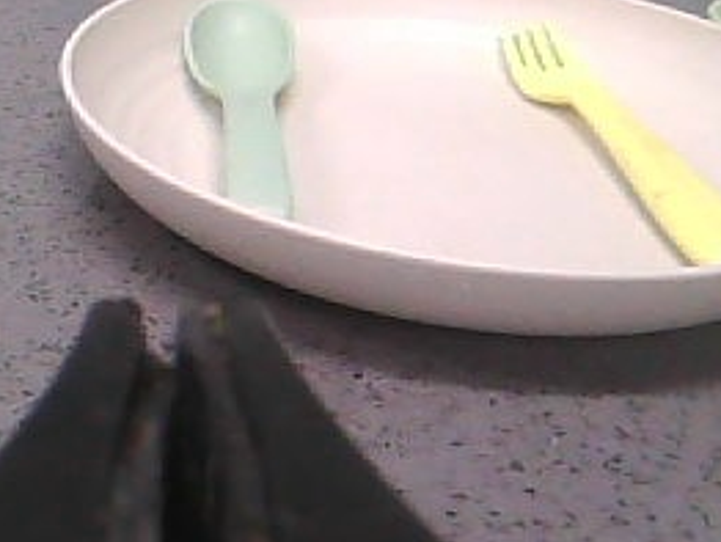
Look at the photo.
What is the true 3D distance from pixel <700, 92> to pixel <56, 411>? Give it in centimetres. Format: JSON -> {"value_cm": 37.2}
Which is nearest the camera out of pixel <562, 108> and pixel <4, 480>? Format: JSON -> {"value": "pixel <4, 480>"}
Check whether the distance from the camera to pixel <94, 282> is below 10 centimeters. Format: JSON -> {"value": false}
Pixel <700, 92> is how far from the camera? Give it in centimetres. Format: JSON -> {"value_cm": 44.1}
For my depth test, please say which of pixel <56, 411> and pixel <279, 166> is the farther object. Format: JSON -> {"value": "pixel <279, 166>"}
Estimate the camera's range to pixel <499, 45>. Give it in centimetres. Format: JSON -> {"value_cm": 47.1}
